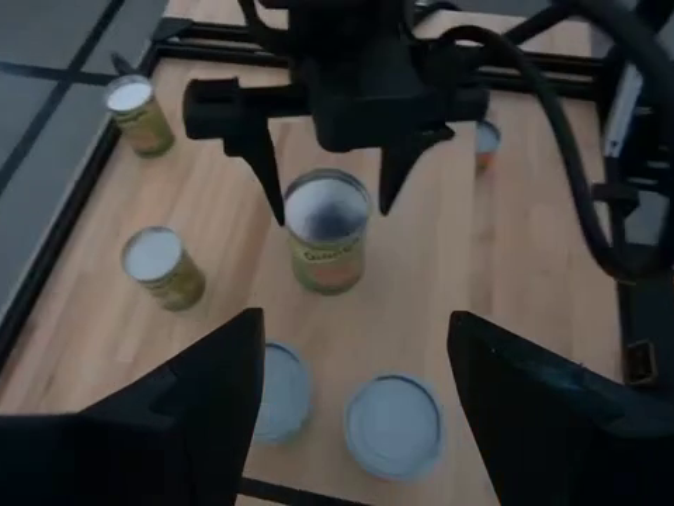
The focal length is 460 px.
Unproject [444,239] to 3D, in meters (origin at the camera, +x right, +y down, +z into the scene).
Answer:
(0.103, -0.013, 0.442)

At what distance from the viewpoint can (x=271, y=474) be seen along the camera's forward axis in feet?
1.153

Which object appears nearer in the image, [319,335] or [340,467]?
[340,467]

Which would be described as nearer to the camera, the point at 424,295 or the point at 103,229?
the point at 424,295

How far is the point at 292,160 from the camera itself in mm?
658

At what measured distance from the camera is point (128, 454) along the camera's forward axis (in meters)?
0.043

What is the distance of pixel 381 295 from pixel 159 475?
371 millimetres

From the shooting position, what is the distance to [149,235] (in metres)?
0.509

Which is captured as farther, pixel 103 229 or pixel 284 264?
pixel 103 229

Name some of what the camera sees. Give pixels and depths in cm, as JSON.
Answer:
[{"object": "upright can", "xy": [327, 229], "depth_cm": 33.3}]

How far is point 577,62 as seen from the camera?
73.4 centimetres

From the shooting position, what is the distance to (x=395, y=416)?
0.293m

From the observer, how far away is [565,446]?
0.218 feet

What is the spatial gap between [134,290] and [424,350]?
0.388m

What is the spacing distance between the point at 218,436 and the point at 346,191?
0.280 metres

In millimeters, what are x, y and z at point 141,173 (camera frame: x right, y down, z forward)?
(-292, -118, 668)

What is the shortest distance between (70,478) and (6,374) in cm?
63.6

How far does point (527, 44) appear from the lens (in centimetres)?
77.9
